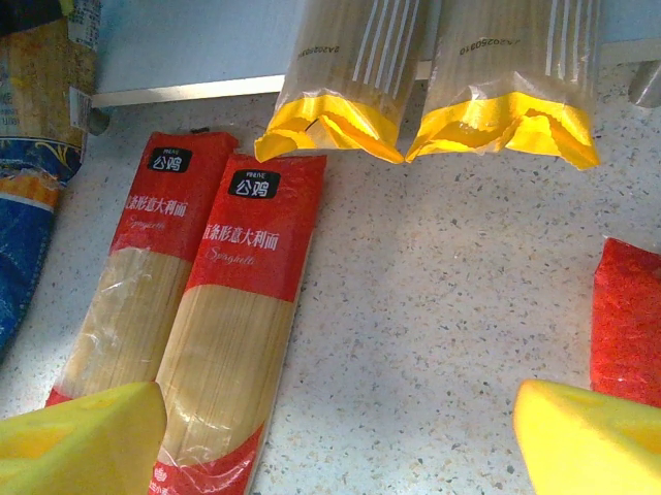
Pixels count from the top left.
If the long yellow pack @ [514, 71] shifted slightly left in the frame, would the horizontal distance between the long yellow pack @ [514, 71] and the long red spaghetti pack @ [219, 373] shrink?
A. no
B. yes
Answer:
B.
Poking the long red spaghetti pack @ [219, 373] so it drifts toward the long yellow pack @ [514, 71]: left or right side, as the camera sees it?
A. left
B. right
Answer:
A.
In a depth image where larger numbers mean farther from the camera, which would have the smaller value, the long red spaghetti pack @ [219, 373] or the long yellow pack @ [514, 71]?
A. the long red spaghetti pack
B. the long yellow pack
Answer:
B.
